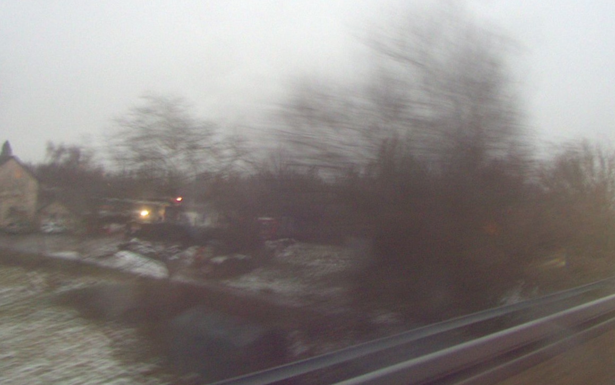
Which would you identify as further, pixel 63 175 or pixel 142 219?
pixel 142 219

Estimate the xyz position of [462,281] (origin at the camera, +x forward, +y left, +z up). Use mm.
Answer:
(8485, -2459, -1371)

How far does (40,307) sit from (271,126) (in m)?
27.7

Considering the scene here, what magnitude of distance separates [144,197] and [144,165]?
1993 millimetres

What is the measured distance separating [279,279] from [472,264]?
137 inches

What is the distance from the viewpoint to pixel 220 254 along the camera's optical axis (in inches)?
532

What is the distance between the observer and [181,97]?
34088 mm

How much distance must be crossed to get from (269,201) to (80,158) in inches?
1257

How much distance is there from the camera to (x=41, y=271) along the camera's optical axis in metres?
42.9

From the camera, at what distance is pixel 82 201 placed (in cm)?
3318

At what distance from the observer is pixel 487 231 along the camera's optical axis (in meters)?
9.80

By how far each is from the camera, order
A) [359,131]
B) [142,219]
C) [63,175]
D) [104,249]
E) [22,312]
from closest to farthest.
[359,131] → [22,312] → [63,175] → [142,219] → [104,249]

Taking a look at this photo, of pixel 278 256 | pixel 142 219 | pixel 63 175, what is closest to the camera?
pixel 278 256

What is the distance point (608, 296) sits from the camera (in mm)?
16255

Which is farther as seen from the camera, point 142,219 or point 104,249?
point 104,249

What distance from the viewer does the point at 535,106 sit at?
405 inches

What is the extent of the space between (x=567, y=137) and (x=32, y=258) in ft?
160

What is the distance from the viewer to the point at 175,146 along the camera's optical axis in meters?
39.3

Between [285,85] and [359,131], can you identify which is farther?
[285,85]

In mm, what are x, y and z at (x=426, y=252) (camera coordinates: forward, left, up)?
(8843, -1969, -960)

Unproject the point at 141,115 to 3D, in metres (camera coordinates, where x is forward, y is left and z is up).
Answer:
(33.07, 10.55, 4.69)

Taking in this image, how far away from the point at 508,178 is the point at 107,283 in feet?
122

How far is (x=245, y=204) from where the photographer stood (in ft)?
27.6
